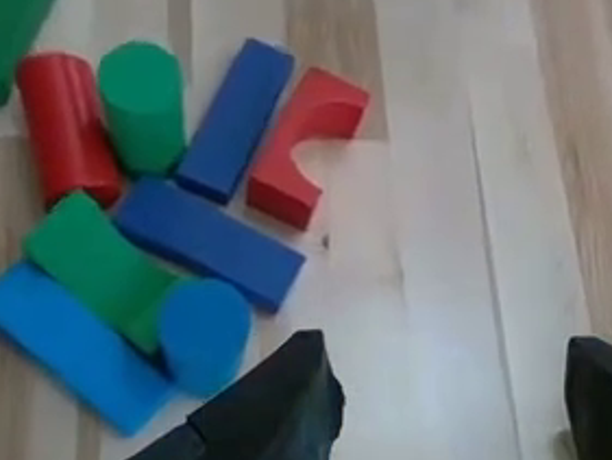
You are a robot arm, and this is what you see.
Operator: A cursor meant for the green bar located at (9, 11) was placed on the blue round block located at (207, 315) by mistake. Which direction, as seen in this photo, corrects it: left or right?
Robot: Left.
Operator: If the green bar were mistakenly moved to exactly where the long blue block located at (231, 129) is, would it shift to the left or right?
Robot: Right.
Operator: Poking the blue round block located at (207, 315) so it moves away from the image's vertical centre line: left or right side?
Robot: Right.
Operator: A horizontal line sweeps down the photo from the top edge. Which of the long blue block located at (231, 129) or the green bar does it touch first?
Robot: The green bar.
